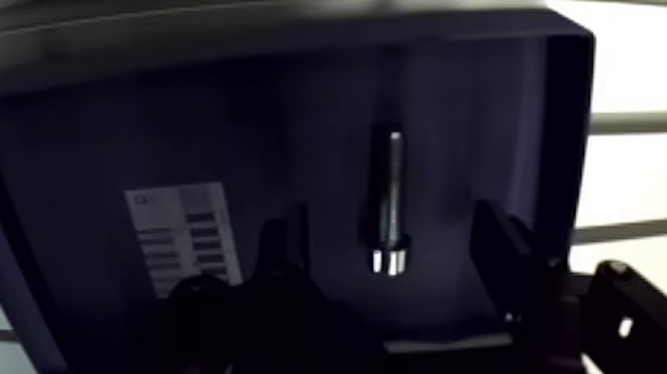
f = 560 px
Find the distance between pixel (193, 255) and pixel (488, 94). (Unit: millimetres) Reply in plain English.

Just about 119 mm.

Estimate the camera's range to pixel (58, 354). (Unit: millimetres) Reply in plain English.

Looks like 197 mm.

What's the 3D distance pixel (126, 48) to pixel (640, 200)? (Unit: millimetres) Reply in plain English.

It comes to 204 mm.

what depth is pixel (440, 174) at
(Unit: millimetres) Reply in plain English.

The camera is 187 mm from pixel (440, 174).

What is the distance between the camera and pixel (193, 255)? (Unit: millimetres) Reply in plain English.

200 mm or so.

